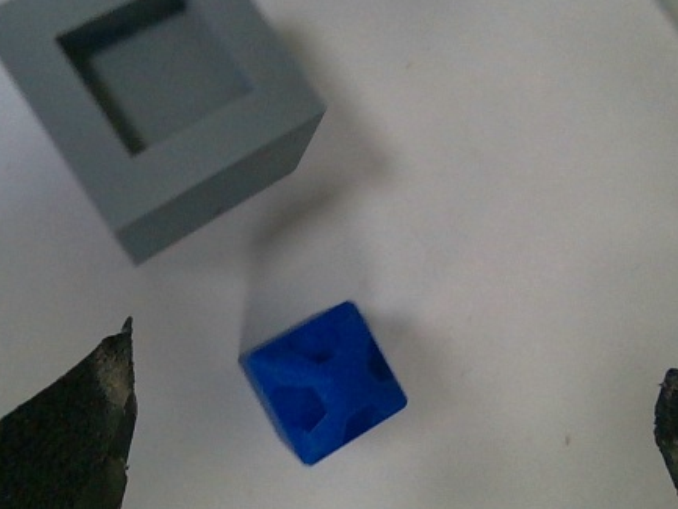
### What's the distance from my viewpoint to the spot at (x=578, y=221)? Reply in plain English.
Roughly 0.355 m.

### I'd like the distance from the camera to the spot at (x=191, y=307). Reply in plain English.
0.291 m.

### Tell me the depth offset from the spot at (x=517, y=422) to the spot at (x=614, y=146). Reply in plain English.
0.050 m behind.

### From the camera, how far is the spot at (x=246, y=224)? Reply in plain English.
0.306 m or so.

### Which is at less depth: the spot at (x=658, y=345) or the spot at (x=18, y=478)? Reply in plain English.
The spot at (x=18, y=478), it seems.

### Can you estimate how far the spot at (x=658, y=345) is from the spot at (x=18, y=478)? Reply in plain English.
Somewhere around 0.358 m.

